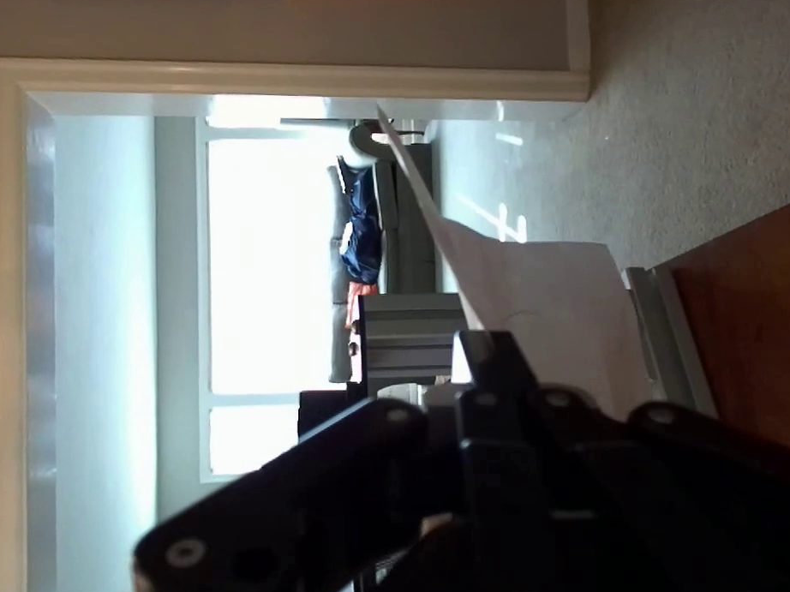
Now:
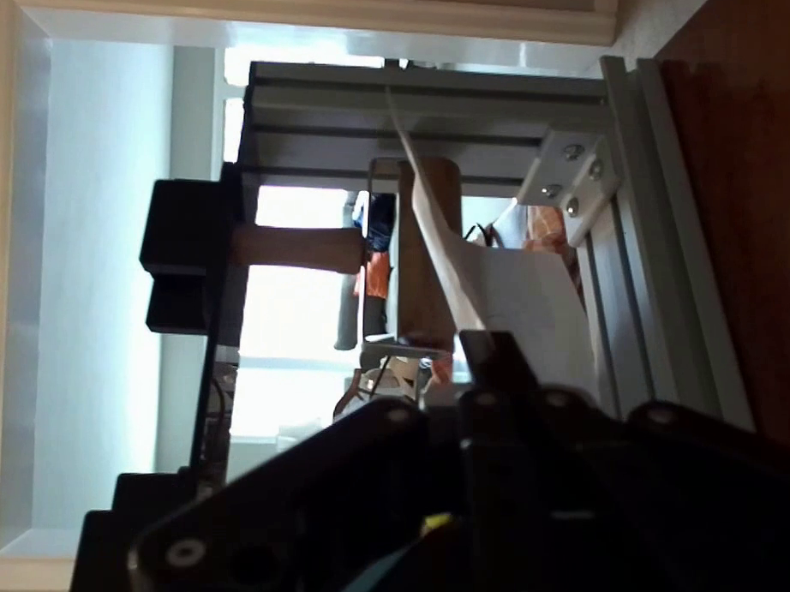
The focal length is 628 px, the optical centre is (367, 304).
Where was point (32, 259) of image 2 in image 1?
[45, 331]
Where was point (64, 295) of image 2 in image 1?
[73, 359]
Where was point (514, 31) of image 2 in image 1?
[494, 92]
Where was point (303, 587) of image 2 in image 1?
on the gripper
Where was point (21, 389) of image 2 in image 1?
[42, 459]
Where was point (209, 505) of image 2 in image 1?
on the gripper
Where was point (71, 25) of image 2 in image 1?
[74, 106]
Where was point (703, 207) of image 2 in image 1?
[718, 400]
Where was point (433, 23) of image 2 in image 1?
[420, 88]
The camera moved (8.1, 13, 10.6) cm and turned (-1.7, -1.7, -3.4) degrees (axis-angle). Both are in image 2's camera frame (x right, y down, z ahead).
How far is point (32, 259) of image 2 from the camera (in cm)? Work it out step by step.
In image 1: (45, 331)
Lens distortion: small
Without the rotation = (45, 331) rotated by (1.7, 1.7, 3.4) degrees = (68, 294)
Parallax in x = 68 − 32 = 36 px
Pixels from centre = 68 − 367 = -299 px
Depth = (focal length × move right − pixels from centre × move ahead) ÷ parallax = (628 × 8.1 − (-299) × 10.6) ÷ 36 = (5086.8 − (-3169.4)) ÷ 36 = 8256.2 ÷ 36 = 229.3 cm
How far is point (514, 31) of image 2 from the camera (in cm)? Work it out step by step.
In image 1: (494, 92)
Lens distortion: small
Without the rotation = (494, 92) rotated by (1.7, 1.7, 3.4) degrees = (528, 78)
Parallax in y = 78 − 31 = 47 px
Pixels from centre = 78 − 304 = -226 px
Depth = (focal length × move down − pixels from centre × move ahead) ÷ parallax = (628 × 13 − (-226) × 10.6) ÷ 47 = (8164 − (-2395.6)) ÷ 47 = 10559.6 ÷ 47 = 224.7 cm
